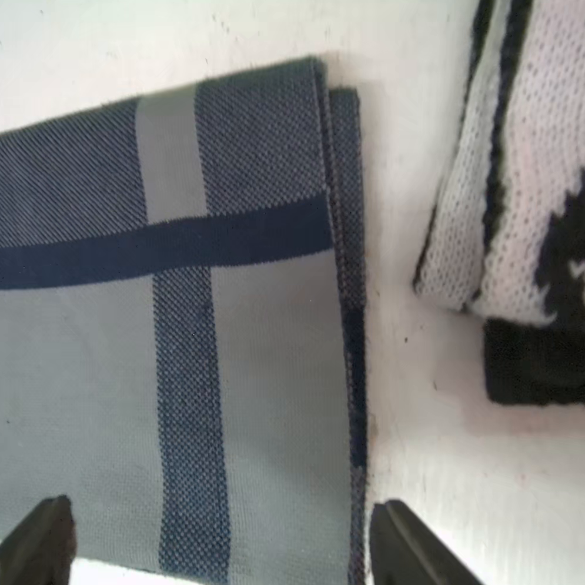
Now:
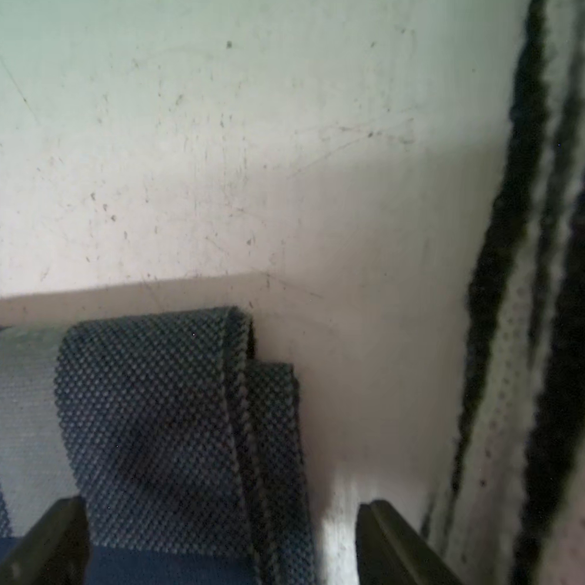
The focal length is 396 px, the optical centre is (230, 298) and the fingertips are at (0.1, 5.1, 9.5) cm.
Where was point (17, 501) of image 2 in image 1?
[155, 196]
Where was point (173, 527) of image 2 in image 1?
[270, 188]
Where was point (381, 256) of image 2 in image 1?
[417, 28]
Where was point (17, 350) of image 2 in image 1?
[165, 92]
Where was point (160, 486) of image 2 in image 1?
[266, 158]
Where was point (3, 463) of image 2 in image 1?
[149, 166]
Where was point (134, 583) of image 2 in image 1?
[237, 236]
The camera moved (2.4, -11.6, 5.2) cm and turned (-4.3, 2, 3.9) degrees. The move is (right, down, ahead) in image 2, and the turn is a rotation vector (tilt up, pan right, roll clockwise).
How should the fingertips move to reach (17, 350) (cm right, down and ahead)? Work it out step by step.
Same point in image 1: (165, 92)
Lens distortion: small, but non-square pixels can throw off triangulation
Estimated depth ≈ 13.2 cm
Right of the camera = (x − centre x) × depth ÷ focal length = (17 − 230) × 13.2 ÷ 396 = -7.1 cm
Down from the camera = (y − centre y) × depth ÷ focal length = (350 − 298) × 13.2 ÷ 396 = 1.7 cm
Offset = (right, down, depth) − fingertips = (-7.1, 1.7, 13.2) − (0.1, 5.1, 9.5) = (-7.2, -3.4, 3.7) cm
Is that point where the fingertips would close? no
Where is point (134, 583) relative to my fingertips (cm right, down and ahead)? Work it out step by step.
Same point in image 1: (237, 236)
Lens distortion: small
Corrected for the turn = (237, 236) rotated by (4.3, -2, -3.9) degrees = (218, 205)
Parallax in y = 205 − 583 = -378 px
Pixels from centre = 205 − 298 = -93 px
Depth = (focal length × move down − pixels from centre × move ahead) ÷ parallax = (396 × (-11.6) − (-93) × 5.2) ÷ (-378) = (-4593.6 − (-483.6)) ÷ (-378) = -4110 ÷ (-378) = 10.9 cm
Right of the camera ≈ -2.6 cm
Down from the camera ≈ 7.3 cm
Offset = (right, down, depth) − fingertips = (-2.6, 7.3, 10.9) − (0.1, 5.1, 9.5) = (-2.7, 2.2, 1.4) cm
Is that point where the fingertips would close? no
